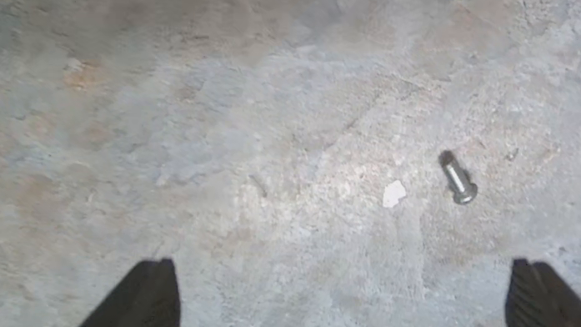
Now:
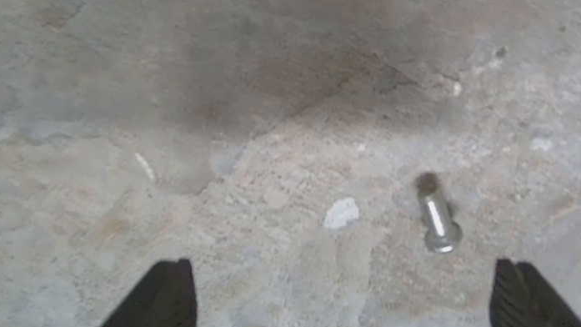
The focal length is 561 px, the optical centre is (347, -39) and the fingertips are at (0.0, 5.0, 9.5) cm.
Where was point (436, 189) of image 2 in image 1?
[453, 160]
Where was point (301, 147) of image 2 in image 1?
[357, 149]
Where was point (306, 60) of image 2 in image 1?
[349, 88]
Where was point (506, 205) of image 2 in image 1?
[504, 164]
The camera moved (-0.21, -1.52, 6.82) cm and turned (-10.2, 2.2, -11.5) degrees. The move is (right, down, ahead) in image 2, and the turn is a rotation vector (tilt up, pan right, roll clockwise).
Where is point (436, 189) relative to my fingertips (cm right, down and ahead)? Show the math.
In image 1: (453, 160)
Lens distortion: small
With the camera's turn undone = (453, 160) rotated by (10.2, -2.2, 11.5) degrees = (397, 67)
Parallax in y = 67 - 189 = -122 px
Pixels from centre = 67 - (-39) = 106 px
Depth = (focal length * move down - pixels from centre * move ahead) / parallax = (561 * (-1.52) - 106 * 6.82) / (-122) = (-852.72 - 722.92) / (-122) = -1575.64 / (-122) = 12.9 cm
Right of the camera ≈ 2.1 cm
Down from the camera ≈ 4.9 cm
Offset = (right, down, depth) - fingertips = (2.1, 4.9, 12.9) - (0.0, 5.0, 9.5) = (2.1, -0.1, 3.4) cm
If I closed now, would that point be between the fingertips? no
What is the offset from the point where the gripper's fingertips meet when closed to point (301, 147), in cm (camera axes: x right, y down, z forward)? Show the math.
In image 1: (357, 149)
Lens distortion: small
With the camera's turn undone = (357, 149) rotated by (10.2, -2.2, 11.5) degrees = (309, 40)
Parallax in y = 40 - 147 = -107 px
Pixels from centre = 40 - (-39) = 79 px
Depth = (focal length * move down - pixels from centre * move ahead) / parallax = (561 * (-1.52) - 79 * 6.82) / (-107) = (-852.72 - 538.78) / (-107) = -1391.5 / (-107) = 13.0 cm
Right of the camera ≈ -1.1 cm
Down from the camera ≈ 4.0 cm
Offset = (right, down, depth) - fingertips = (-1.1, 4.0, 13.0) - (0.0, 5.0, 9.5) = (-1.1, -1.0, 3.5) cm
If I closed now, would that point be between the fingertips? no
